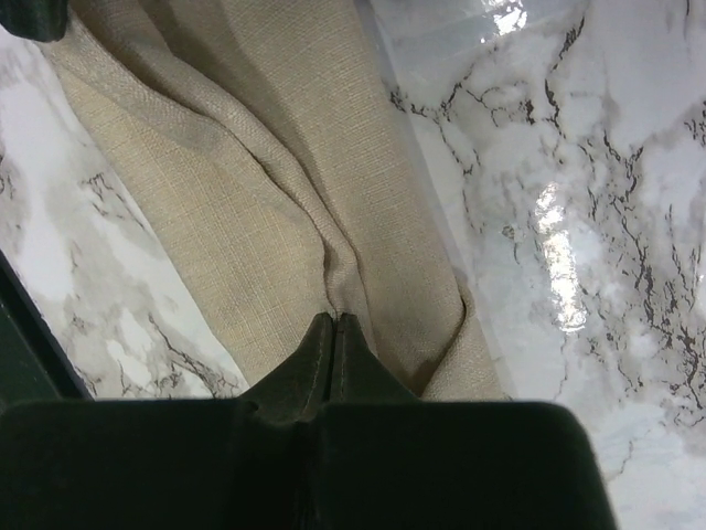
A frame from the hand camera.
Measured in 3D, the distance from point (291,392) to point (328,50) is 9.8 centimeters.
The depth of point (438,158) is 13.9 centimeters.
Of point (190,241) and point (291,392), the one sitting further away is point (190,241).
The distance between the lens and point (683,351) is 14.4 centimeters.
The camera's distance to point (328,50) comes out to 12.6 centimeters.
Of point (504,63) and point (153,237), the one sitting further away is point (153,237).
